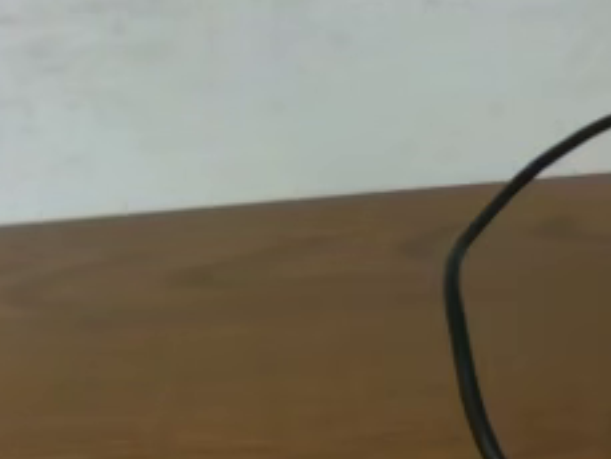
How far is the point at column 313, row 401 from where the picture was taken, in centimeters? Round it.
41 centimeters.
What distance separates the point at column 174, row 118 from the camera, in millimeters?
It's 622 millimeters away.
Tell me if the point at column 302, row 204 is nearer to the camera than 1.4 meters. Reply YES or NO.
YES.
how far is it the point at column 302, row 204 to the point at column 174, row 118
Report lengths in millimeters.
Looks like 102 millimeters.
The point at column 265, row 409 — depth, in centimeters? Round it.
That's 41 centimeters.
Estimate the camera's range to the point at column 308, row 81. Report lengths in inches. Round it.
Looks like 24 inches.
